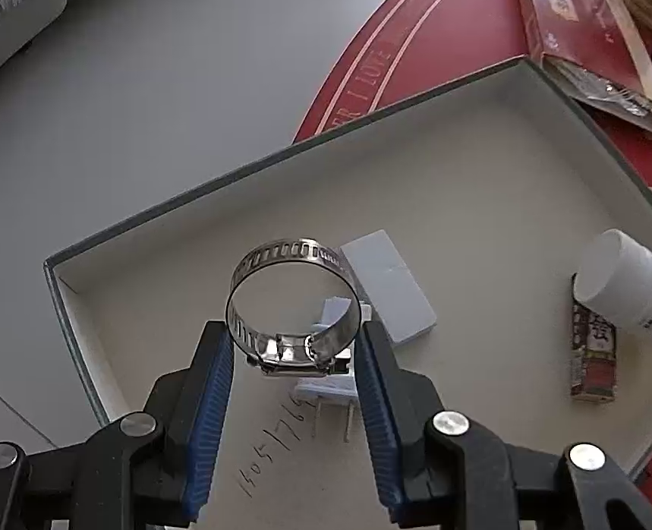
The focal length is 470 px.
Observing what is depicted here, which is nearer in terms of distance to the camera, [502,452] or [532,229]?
[502,452]

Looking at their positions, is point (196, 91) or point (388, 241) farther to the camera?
point (196, 91)

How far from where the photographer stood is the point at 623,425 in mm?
193

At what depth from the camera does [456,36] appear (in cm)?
30.4

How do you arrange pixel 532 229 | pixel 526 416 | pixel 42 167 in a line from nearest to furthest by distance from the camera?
1. pixel 526 416
2. pixel 532 229
3. pixel 42 167

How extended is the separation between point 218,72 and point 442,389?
2.702ft

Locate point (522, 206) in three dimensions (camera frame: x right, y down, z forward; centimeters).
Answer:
(10.8, -3.0, 23.9)

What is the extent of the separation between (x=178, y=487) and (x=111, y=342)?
0.430ft

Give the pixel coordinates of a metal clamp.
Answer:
(288, 309)

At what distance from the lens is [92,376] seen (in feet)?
0.506

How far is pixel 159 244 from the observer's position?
7.59 inches

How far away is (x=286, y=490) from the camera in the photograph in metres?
0.168

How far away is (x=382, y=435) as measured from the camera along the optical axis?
0.085 meters

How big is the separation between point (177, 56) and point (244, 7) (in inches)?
8.75

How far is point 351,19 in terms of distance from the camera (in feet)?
3.208

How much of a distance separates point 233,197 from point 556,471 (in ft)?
0.538

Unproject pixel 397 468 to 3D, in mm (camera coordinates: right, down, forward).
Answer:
(13, 36, 76)

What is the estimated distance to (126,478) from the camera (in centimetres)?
6.5
